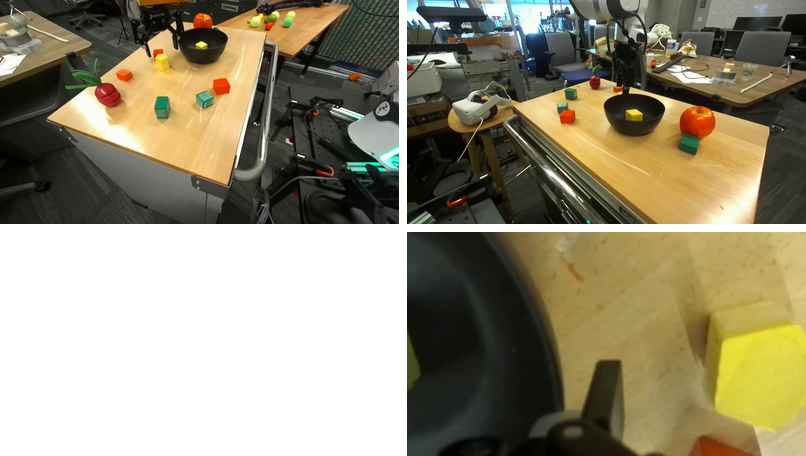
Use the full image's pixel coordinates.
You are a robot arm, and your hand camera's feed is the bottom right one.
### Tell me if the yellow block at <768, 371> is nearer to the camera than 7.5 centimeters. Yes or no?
No

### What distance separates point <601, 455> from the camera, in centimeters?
Roughly 10.0 centimeters

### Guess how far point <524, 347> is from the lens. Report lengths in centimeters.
Roughly 20.2 centimeters

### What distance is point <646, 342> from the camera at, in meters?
Roughly 0.219 meters

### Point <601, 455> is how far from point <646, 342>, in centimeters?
Roughly 12.2 centimeters

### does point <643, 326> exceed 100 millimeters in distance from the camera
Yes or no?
Yes

